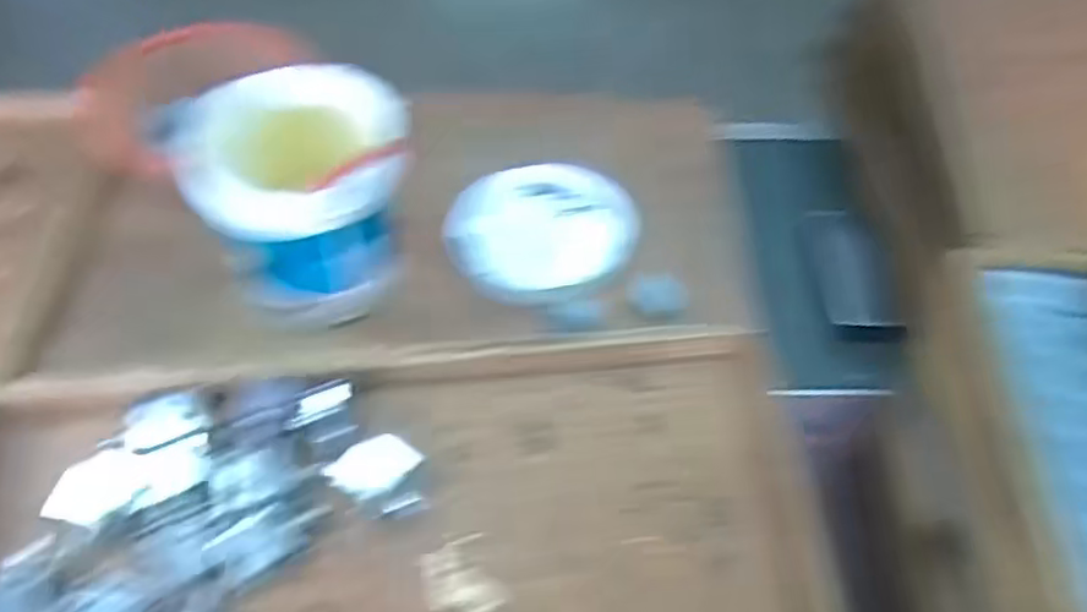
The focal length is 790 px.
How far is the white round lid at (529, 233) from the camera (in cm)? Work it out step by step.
Endpoints: (443, 233), (640, 233)
Real span: about 15.5 cm
Apparent span = 640 - 443 = 197 px
Distance from the camera = focal length * real span / apparent span = 790 * 15.5 / 197 = 62.2 cm
